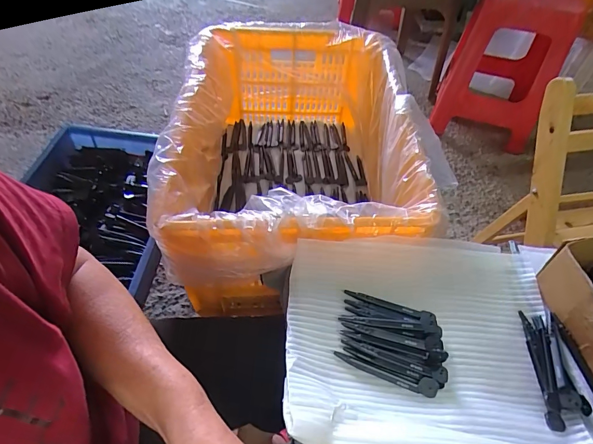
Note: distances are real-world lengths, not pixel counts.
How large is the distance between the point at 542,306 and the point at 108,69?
5.018ft

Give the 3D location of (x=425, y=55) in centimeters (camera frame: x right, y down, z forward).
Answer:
(50.5, -65.2, 147.9)

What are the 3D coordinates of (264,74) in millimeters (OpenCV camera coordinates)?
(-63, -290, 741)

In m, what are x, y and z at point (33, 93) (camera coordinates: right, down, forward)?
(-0.888, -0.435, 1.275)

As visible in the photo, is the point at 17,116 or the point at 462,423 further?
the point at 17,116

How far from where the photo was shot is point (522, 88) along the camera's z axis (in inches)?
55.93

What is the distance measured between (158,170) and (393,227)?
0.293m

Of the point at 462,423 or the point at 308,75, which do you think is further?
the point at 308,75

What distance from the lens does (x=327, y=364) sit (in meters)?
0.359

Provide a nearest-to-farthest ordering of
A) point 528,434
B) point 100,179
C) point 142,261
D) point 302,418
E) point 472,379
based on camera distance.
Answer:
point 302,418, point 528,434, point 472,379, point 142,261, point 100,179

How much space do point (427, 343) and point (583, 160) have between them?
46.79 inches

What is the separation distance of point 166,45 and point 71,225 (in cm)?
139.2

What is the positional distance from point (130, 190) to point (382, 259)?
1.652 feet

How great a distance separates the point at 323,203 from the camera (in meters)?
0.465

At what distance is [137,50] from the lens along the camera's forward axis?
1.459 meters

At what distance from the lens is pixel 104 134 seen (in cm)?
77.1

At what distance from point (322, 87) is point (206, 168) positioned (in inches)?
13.26

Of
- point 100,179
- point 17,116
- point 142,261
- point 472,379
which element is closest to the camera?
point 472,379

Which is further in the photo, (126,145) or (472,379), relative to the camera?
(126,145)

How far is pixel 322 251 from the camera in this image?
42.3cm

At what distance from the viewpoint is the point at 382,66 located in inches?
24.99

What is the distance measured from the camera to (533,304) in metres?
0.409

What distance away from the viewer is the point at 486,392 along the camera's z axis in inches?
13.95
